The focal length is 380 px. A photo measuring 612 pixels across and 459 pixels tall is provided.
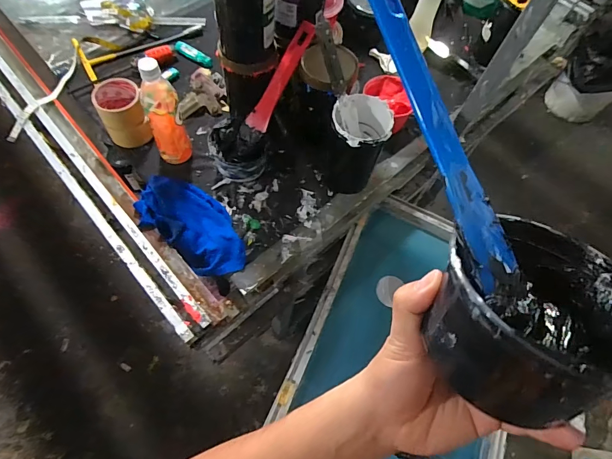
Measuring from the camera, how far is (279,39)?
707 millimetres

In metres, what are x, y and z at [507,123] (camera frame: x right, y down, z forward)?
(1.107, -0.586, 2.143)

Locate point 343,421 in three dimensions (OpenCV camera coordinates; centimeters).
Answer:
(2.8, 14.5, 29.0)

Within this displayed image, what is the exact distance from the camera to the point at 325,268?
2.654ft

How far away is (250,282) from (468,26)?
88.9 centimetres

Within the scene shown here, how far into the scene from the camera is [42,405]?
135.1 centimetres

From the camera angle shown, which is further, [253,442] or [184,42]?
[184,42]

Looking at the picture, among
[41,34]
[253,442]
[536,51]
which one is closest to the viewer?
[253,442]

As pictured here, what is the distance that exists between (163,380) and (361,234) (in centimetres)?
97.1

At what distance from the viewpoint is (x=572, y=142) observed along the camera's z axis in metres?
2.11

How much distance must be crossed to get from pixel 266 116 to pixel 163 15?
508 millimetres

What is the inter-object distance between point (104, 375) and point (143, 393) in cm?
17.5

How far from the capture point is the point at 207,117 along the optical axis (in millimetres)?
837

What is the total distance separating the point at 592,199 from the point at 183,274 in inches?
76.83

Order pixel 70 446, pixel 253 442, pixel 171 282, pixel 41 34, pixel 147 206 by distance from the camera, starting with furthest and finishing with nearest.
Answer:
pixel 70 446 > pixel 41 34 > pixel 147 206 > pixel 171 282 > pixel 253 442

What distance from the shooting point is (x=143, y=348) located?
4.743 ft

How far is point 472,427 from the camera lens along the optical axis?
0.869ft

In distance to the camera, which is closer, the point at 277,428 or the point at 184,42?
the point at 277,428

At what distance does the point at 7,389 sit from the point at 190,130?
1323 millimetres

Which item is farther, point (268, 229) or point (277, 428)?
point (268, 229)

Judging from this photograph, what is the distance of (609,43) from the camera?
1905 mm

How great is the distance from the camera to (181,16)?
38.46 inches

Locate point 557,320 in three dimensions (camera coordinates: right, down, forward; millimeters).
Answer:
(145, 53, 225)
